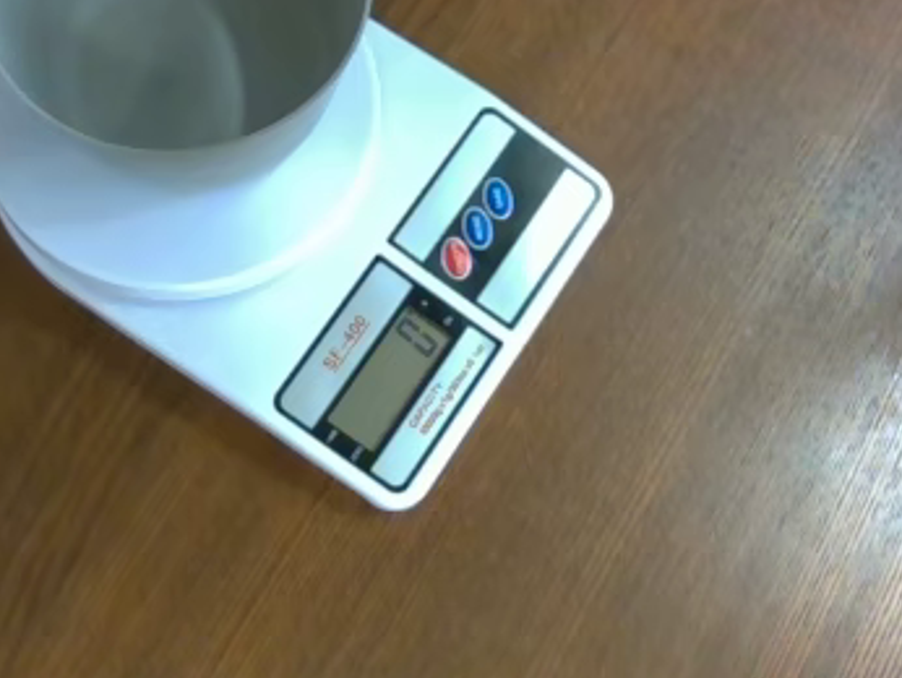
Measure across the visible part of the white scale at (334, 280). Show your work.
True size ≈ 15.3 cm
Edge pixels: (154, 354), (379, 24)
Size in pixels = √((379 - 154)² + (354 - 24)²) = 399 px
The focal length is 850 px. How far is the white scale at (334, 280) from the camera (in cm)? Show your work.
Distance from the camera = focal length × true size / size in pixels = 850 × 15.3 / 399 = 32.6 cm
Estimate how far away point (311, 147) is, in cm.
29.4
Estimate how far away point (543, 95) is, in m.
0.34
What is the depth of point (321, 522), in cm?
30.7
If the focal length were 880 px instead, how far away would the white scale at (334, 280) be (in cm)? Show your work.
Distance from the camera = focal length × true size / size in pixels = 880 × 15.3 / 399 = 33.7 cm
